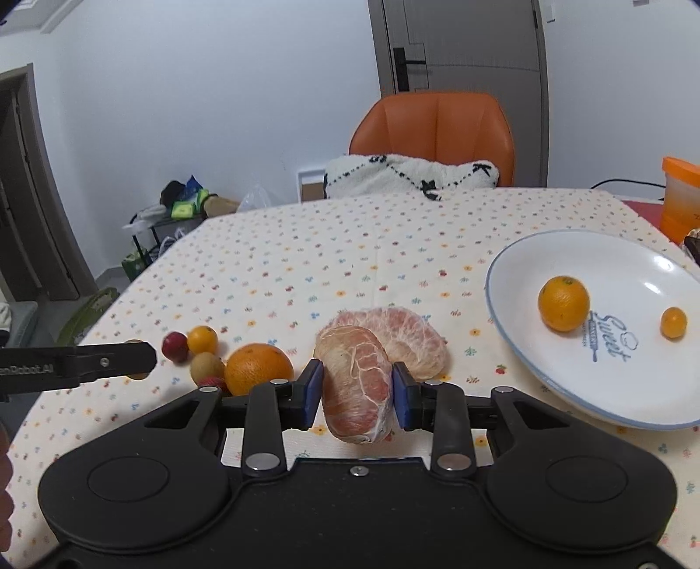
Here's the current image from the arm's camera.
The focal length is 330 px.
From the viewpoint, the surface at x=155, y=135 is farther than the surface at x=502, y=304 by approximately 1.37 m.
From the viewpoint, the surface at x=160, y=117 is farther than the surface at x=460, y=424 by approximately 1.43 m.
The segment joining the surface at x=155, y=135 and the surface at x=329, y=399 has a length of 2.15 m.
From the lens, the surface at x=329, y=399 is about 0.13 m away.
